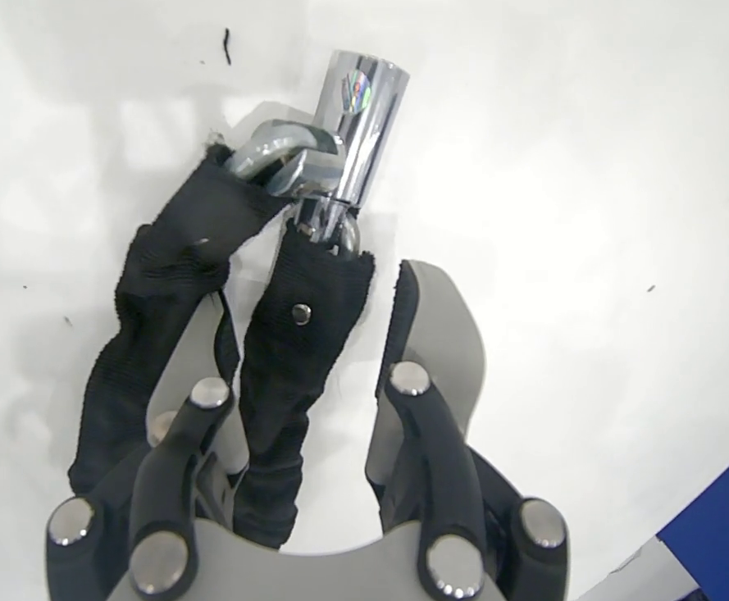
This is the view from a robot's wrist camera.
Between the spot at (161, 472) and the spot at (168, 204), the nearer to the camera turns out to be the spot at (161, 472).
Between the spot at (278, 165) and the spot at (353, 286), the nearer to the camera turns out to be the spot at (278, 165).
Between the spot at (357, 362) and the spot at (291, 3), the nearer to the camera turns out to be the spot at (291, 3).
